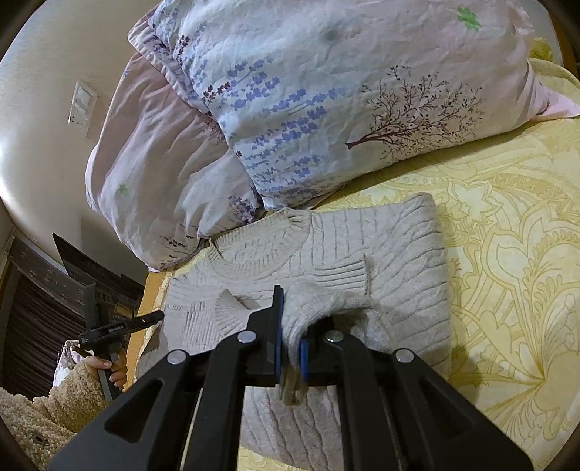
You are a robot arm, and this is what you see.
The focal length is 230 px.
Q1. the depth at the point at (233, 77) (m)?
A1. 0.187 m

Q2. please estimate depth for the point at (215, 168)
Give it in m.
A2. 0.309 m

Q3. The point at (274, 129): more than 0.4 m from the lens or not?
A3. No

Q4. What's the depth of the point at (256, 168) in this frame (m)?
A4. 0.258 m

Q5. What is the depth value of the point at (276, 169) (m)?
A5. 0.247 m

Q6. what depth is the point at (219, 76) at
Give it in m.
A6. 0.192 m

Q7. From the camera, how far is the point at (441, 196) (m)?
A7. 0.171 m

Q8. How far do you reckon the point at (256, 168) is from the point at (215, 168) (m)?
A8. 0.088 m

